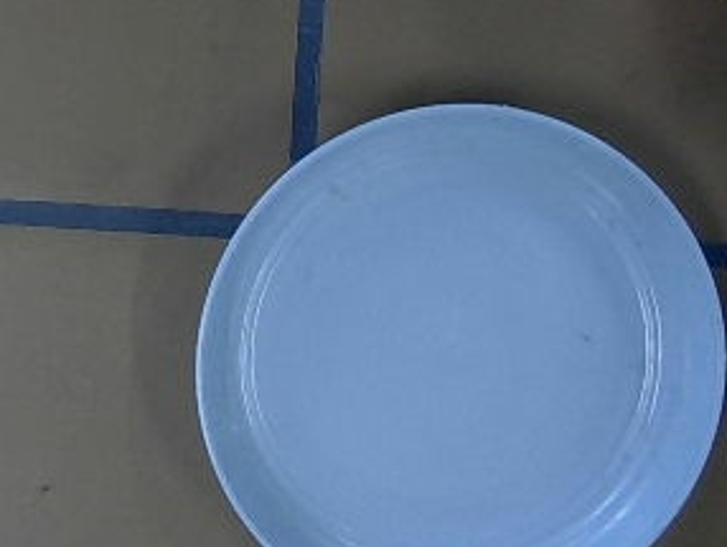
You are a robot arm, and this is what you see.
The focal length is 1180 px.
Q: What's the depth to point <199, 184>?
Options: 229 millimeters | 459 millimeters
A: 459 millimeters
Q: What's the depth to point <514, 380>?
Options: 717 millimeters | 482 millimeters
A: 482 millimeters
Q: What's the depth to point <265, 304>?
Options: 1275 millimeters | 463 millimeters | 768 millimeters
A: 463 millimeters
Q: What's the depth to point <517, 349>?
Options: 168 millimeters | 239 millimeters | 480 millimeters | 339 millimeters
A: 480 millimeters
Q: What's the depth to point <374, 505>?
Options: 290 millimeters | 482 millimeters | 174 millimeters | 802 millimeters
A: 482 millimeters
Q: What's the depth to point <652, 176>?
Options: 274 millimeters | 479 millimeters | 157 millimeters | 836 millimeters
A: 479 millimeters
